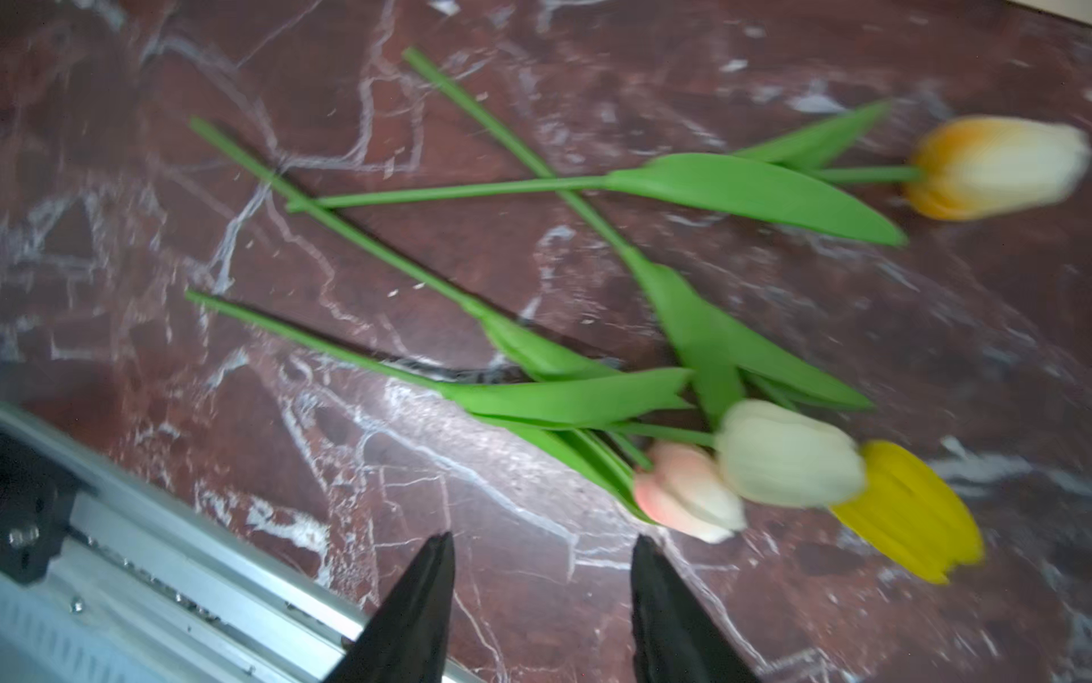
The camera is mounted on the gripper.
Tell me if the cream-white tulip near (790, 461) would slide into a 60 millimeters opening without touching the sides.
yes
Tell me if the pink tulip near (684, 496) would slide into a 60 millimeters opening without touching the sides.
yes
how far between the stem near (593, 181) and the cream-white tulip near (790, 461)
distance from the stem near (593, 181) to the cream-white tulip near (790, 461) is roughly 137 millimeters
